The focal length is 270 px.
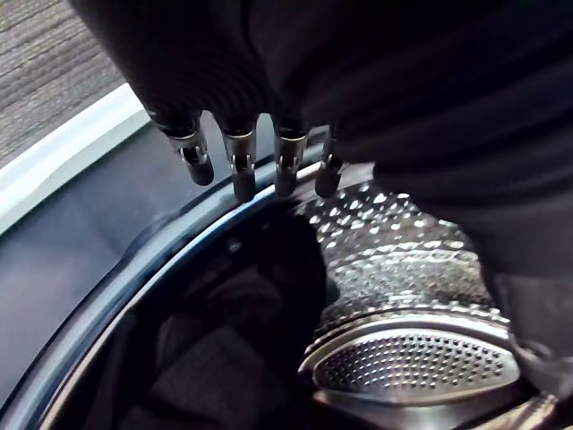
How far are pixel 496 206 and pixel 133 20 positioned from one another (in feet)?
0.280

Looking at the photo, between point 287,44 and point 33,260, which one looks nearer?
point 287,44

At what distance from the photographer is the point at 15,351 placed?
0.171 metres

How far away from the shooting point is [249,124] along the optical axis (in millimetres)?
112

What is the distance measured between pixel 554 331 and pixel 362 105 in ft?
0.327

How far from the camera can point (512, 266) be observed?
7.0cm

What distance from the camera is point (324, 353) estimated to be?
49.3 centimetres

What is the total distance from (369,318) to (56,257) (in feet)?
1.421

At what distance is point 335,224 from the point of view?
30.2 centimetres

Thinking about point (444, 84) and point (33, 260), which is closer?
point (444, 84)

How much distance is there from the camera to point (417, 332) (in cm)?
46.2

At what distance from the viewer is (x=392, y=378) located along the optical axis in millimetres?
469

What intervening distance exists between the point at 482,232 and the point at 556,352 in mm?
75

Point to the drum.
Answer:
[406, 260]

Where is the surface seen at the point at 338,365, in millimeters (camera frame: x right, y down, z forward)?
(82, 258, 490)

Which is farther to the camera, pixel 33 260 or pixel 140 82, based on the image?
pixel 33 260

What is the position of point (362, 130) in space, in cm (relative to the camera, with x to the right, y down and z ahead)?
(1.5, -2.1, 6.1)

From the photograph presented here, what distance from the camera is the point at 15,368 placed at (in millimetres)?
170
